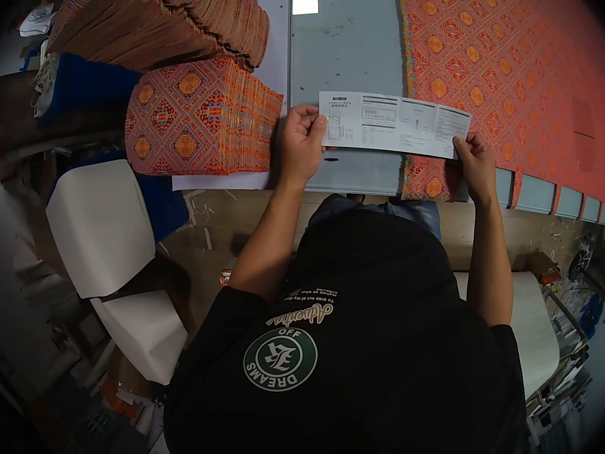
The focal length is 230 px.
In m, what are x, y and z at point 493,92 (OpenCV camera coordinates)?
(0.403, -0.281, 0.300)

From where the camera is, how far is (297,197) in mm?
401

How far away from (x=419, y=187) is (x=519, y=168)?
27.3 cm

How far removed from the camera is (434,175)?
0.393 meters

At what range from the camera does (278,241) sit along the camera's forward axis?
1.293 ft

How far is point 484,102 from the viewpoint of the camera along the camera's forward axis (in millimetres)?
316

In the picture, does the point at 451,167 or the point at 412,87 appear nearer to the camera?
the point at 412,87

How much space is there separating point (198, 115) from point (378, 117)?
289 mm

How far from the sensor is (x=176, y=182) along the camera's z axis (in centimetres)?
52.6

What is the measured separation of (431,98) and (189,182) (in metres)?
0.574

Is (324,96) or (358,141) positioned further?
(358,141)

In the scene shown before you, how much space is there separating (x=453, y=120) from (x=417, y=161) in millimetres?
111

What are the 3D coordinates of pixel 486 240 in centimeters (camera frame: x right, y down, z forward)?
(32.0, 2.4, 31.2)

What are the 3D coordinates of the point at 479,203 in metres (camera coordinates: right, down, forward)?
(0.318, -0.041, 0.329)

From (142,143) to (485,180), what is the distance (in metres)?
0.581

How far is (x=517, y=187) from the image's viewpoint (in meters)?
0.349

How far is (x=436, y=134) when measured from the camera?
1.149 ft

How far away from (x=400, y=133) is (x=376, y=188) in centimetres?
12.4

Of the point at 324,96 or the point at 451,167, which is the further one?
the point at 451,167

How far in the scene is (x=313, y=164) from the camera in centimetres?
38.4

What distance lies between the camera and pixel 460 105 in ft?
1.095
